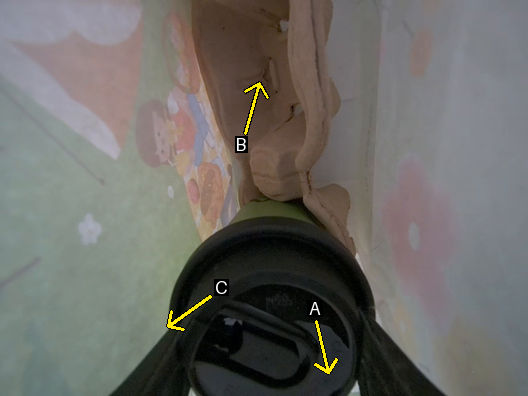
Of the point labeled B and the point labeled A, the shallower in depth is the point labeled A.
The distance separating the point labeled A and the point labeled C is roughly 15.2 cm.
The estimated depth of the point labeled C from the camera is 18.4 cm.
